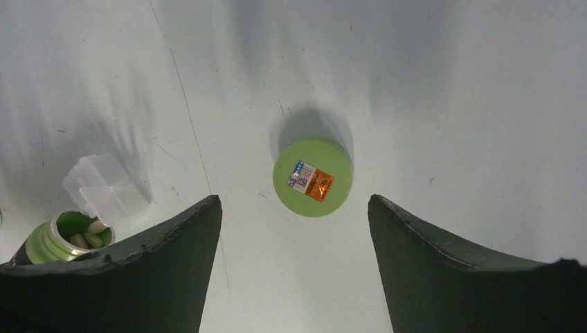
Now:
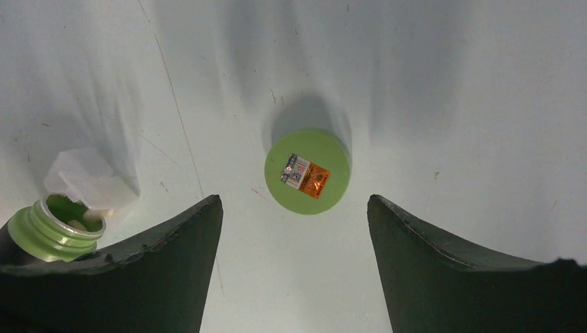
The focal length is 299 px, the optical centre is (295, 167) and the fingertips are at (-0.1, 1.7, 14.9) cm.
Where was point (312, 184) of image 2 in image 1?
[317, 189]
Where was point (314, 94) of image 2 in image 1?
[319, 106]
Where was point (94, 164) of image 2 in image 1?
[108, 170]
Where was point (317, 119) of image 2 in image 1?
[322, 129]
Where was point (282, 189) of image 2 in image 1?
[289, 193]
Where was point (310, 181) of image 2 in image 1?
[315, 186]
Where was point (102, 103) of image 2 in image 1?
[117, 111]
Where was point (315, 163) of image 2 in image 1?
[321, 169]
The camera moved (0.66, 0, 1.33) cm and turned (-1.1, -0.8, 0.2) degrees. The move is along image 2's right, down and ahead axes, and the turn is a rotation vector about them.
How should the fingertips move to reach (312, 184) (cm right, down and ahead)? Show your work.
Same point in image 1: (317, 189)
Lens distortion: small
Corrected for the turn = (317, 189) rotated by (1.1, 0.8, -0.2) degrees = (321, 183)
Shift in x = 321 - 312 = 9 px, too small to triangulate
Depth by eye: about 16.9 cm
Right of the camera = (x - centre x) * depth / focal length = (312 - 295) * 16.9 / 299 = 1.0 cm
Down from the camera = (y - centre y) * depth / focal length = (184 - 167) * 16.9 / 299 = 1.0 cm
Offset = (right, down, depth) - fingertips = (1.0, 1.0, 16.9) - (-0.1, 1.7, 14.9) = (1.1, -0.7, 2.0) cm
Between the fingers? no
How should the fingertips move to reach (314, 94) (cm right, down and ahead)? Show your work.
Same point in image 1: (319, 106)
Lens distortion: small
Corrected for the turn = (319, 106) rotated by (1.1, 0.8, -0.2) degrees = (323, 100)
Shift in x = 323 - 314 = 9 px, too small to triangulate
Depth by eye: about 17.4 cm
Right of the camera = (x - centre x) * depth / focal length = (314 - 295) * 17.4 / 299 = 1.1 cm
Down from the camera = (y - centre y) * depth / focal length = (94 - 167) * 17.4 / 299 = -4.2 cm
Offset = (right, down, depth) - fingertips = (1.1, -4.2, 17.4) - (-0.1, 1.7, 14.9) = (1.2, -5.9, 2.5) cm
Between the fingers? no
